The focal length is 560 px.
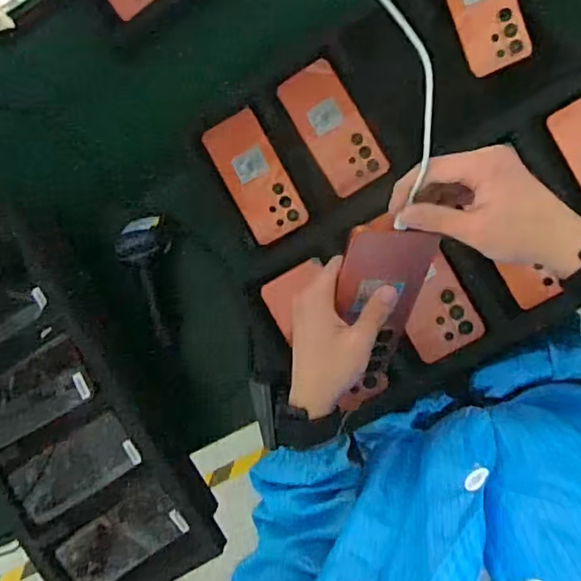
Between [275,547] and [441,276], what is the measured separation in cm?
33.6

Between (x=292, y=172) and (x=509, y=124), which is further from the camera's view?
(x=292, y=172)

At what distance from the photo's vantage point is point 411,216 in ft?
1.43

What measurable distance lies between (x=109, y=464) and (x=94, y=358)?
136 mm

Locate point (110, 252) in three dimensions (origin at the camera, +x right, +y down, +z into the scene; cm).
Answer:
(-24.0, -5.0, 75.4)

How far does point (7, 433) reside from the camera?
2.360 feet

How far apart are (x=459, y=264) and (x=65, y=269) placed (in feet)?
1.60

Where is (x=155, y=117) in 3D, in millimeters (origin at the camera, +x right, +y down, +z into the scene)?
(-187, -240, 784)

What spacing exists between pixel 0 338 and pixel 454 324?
56.6cm

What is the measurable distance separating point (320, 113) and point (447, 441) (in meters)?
0.48

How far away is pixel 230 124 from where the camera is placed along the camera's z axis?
76.5cm

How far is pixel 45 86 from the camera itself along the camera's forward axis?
29.50 inches

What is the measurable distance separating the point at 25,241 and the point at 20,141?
13.6cm

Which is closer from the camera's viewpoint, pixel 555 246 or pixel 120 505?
pixel 555 246

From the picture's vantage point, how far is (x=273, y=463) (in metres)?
0.48

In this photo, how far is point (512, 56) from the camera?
0.73 m

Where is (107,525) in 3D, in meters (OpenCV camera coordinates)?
(-0.235, 0.301, 0.723)

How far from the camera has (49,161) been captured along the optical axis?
0.75 m

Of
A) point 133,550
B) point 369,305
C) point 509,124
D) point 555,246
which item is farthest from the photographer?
point 133,550

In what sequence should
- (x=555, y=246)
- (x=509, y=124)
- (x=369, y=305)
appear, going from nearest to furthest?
(x=555, y=246)
(x=369, y=305)
(x=509, y=124)

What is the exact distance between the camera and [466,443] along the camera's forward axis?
17.31 inches

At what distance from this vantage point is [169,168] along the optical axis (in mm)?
783

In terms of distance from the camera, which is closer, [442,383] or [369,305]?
[369,305]
